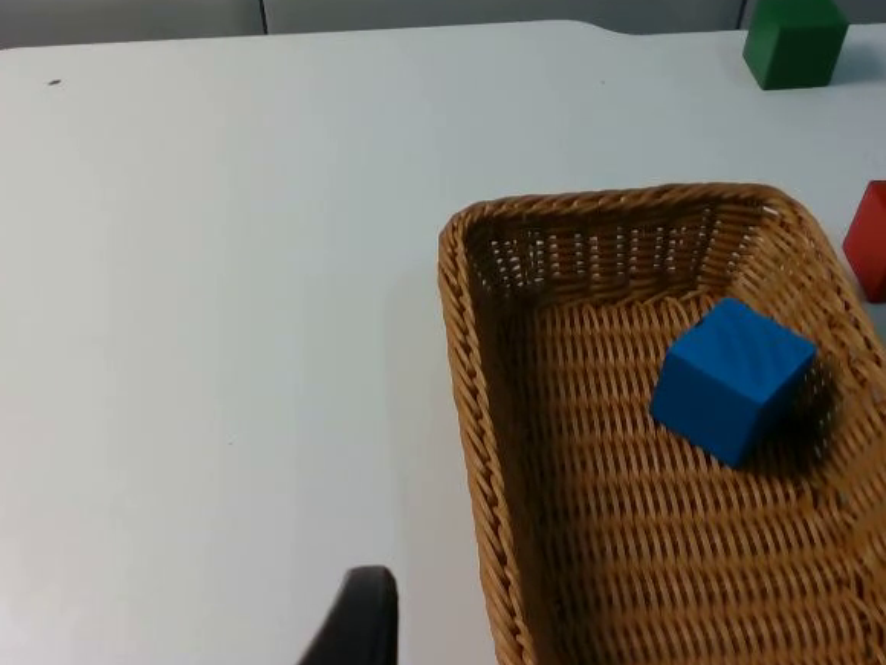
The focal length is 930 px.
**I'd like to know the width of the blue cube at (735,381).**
0.065 m or so.

